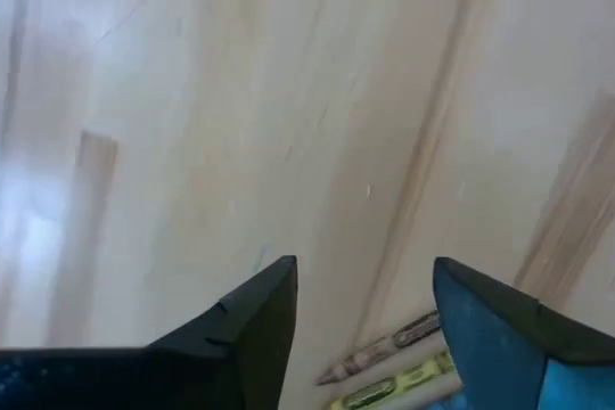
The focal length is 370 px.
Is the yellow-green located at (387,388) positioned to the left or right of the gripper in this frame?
right
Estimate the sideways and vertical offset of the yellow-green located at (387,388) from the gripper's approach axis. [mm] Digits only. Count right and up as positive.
[15, -80]
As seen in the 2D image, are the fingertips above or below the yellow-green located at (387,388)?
above
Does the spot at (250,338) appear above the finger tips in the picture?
no
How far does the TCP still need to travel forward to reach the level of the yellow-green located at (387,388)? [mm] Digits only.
33
